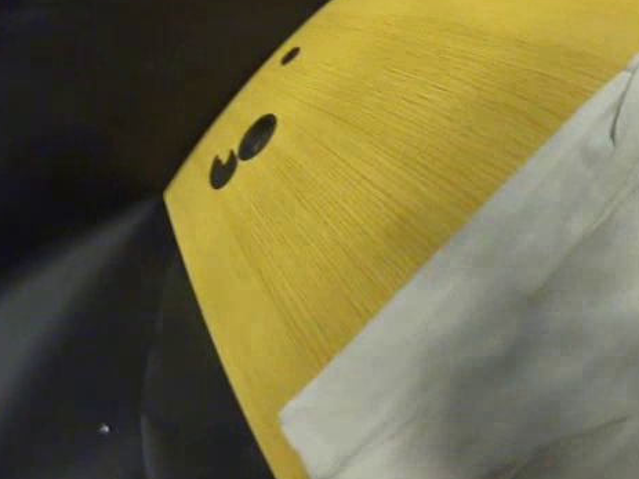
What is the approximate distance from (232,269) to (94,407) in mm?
287

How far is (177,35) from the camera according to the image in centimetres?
42.7

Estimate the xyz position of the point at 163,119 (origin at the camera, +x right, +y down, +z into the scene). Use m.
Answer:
(-0.185, -0.168, 0.487)

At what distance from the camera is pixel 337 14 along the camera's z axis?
0.44 metres

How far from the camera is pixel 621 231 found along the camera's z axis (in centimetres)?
14.1

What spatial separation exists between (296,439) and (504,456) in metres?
0.11

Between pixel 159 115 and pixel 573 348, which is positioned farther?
pixel 159 115

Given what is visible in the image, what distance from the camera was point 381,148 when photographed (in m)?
0.27

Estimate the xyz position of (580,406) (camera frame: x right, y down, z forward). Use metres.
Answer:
(0.091, 0.063, 0.124)

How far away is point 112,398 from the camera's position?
44.9 cm

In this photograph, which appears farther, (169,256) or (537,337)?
(169,256)

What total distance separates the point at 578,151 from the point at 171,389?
49.7cm

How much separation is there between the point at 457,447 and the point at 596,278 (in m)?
0.09

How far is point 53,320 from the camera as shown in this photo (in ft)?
1.46

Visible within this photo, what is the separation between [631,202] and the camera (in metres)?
0.14

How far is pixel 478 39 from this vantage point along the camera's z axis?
0.26 meters

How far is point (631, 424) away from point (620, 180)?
11.0 centimetres

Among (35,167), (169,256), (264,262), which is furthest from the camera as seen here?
(169,256)

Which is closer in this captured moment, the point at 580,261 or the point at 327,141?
the point at 580,261

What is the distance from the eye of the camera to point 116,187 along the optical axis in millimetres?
505

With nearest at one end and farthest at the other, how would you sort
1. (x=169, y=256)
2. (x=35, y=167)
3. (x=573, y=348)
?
1. (x=573, y=348)
2. (x=35, y=167)
3. (x=169, y=256)

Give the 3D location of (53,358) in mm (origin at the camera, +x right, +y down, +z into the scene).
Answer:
(-314, 133, 429)

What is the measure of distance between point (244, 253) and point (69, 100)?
29.3cm
